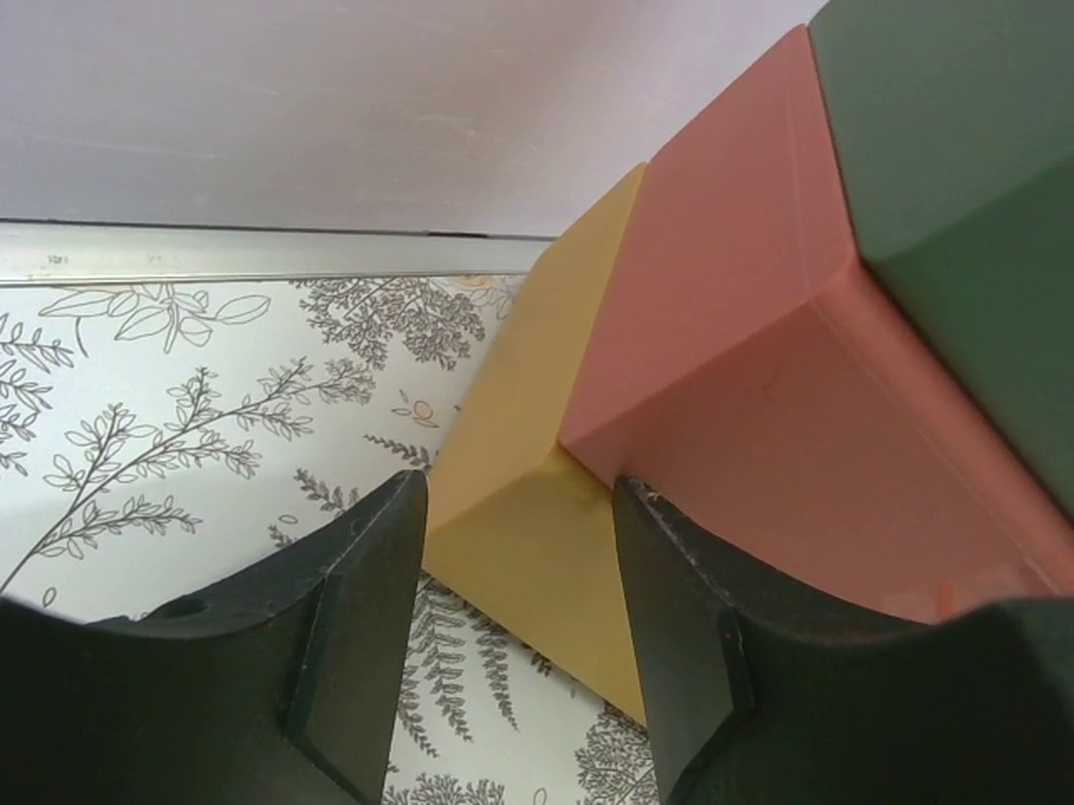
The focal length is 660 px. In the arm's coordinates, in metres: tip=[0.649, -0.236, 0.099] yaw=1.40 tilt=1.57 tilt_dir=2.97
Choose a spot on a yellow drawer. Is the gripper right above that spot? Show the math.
Yellow drawer: pixel (522, 555)
Going straight down, the gripper lands at: (364, 589)
Error right in the picture ≈ 0.022 m
Error up in the picture ≈ 0.001 m
Picture right, in the arm's axes = (cos(yaw), sin(yaw)) = (cos(1.40), sin(1.40)) = (0.170, 0.985)
Picture up, in the arm's axes = (-sin(yaw), cos(yaw)) = (-0.985, 0.170)
Move = error right × picture right + error up × picture up = 0.022 × (0.170, 0.985) + 0.001 × (-0.985, 0.170) = (0.003, 0.022) m
Target = tip + move = (0.649, -0.236) + (0.003, 0.022) = (0.652, -0.214) m
Length of the move = √(0.003² + 0.022²) = 0.022 m
Lined up (within 0.02 m)? 0.022 ≥ 0.02, so no
